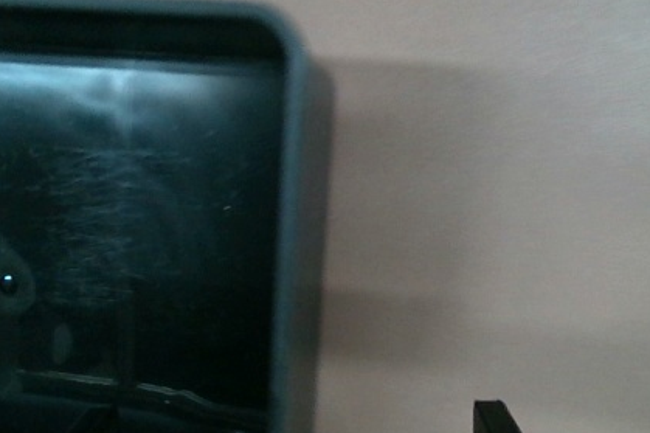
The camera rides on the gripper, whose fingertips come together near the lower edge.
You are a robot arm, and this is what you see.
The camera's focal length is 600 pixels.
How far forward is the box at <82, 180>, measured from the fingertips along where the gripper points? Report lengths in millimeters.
Around 108 mm to go.
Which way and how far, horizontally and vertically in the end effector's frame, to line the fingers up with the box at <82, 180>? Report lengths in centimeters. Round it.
It's 10 cm to the left and 5 cm up in the gripper's frame.
